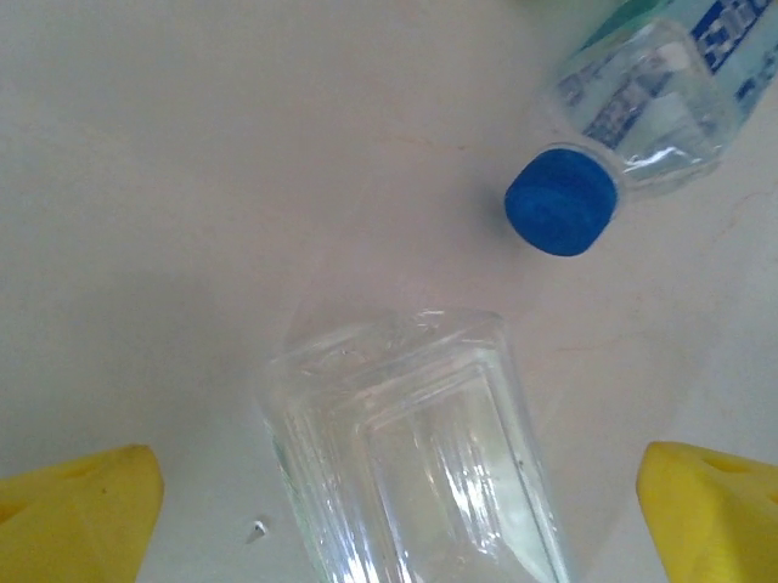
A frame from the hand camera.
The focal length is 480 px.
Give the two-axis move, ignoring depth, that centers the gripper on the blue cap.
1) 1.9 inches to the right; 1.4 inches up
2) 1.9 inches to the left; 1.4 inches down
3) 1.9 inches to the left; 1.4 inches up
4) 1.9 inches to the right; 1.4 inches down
1) 1.9 inches to the right; 1.4 inches up
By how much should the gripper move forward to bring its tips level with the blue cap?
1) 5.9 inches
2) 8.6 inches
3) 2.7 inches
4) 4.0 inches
3) 2.7 inches
